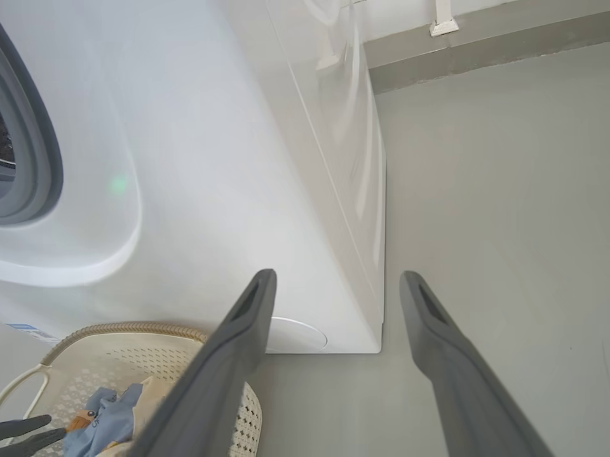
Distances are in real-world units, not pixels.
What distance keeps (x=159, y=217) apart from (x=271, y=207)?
0.276ft

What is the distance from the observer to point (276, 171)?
0.175 m

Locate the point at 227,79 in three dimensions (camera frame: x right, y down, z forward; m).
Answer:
(-0.034, -0.067, 0.141)

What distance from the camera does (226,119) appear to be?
0.511ft

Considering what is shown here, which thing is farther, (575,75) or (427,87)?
(427,87)

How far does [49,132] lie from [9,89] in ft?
0.104

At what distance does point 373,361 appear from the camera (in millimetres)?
374

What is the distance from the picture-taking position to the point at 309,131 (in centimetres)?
19.5

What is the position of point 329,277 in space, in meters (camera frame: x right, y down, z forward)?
(0.019, 0.039, 0.247)

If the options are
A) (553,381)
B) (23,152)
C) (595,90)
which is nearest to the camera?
(23,152)

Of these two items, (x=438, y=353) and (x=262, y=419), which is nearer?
(x=438, y=353)

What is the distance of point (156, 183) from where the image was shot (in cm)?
19.8

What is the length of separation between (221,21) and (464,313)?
15.10 inches

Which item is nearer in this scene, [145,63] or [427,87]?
[145,63]

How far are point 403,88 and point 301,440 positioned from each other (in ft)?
2.544

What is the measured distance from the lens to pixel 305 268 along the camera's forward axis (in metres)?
0.243

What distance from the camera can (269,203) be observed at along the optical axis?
0.640 ft

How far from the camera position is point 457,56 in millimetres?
692

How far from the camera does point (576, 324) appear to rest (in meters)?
0.316

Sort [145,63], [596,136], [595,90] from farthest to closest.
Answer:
[595,90] → [596,136] → [145,63]

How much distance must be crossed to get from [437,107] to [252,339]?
2.423ft

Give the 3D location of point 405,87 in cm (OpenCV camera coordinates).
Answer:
(25.3, -35.5, 77.1)

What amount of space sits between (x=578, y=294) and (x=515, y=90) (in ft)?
1.594
